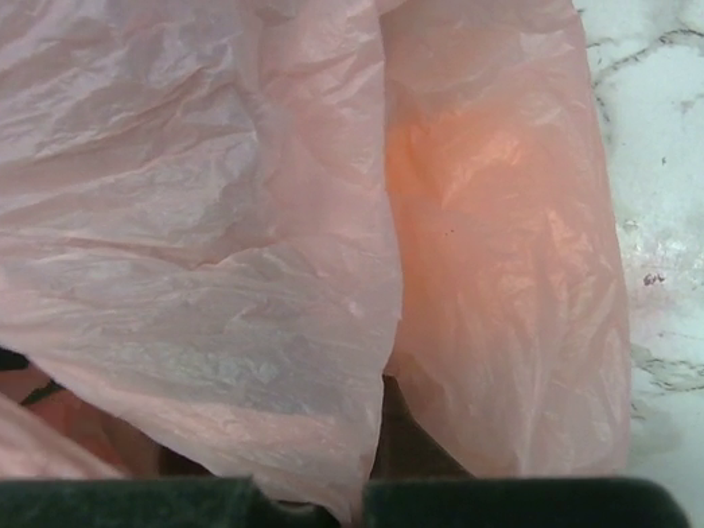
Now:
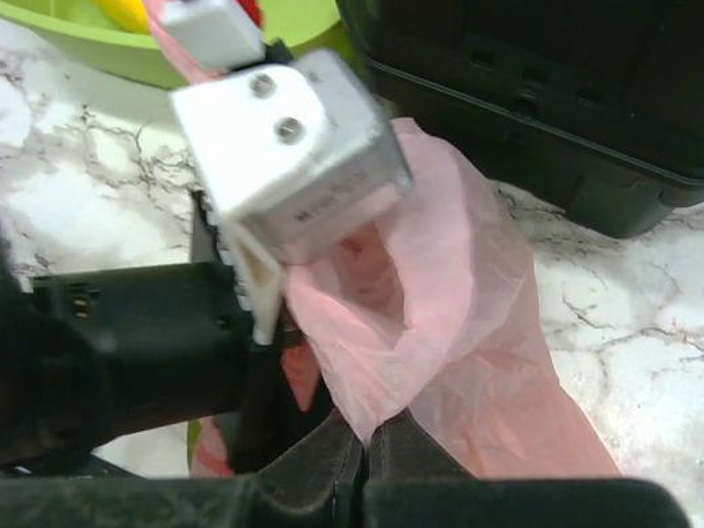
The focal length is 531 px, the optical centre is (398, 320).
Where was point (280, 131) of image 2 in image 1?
out of view
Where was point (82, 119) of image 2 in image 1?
out of view
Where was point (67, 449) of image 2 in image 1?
moved
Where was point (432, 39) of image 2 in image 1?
out of view
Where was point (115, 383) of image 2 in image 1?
moved
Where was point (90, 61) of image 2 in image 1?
out of view
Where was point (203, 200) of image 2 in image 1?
out of view
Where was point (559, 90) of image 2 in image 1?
out of view
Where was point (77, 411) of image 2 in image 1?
moved
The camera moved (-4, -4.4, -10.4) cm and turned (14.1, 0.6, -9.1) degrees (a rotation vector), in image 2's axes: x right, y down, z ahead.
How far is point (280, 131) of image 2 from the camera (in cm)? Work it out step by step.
In image 1: out of view, so can't triangulate
Estimated depth ≈ 11.7 cm
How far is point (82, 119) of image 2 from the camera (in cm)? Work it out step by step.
In image 1: out of view, so can't triangulate
Estimated depth ≈ 39.0 cm
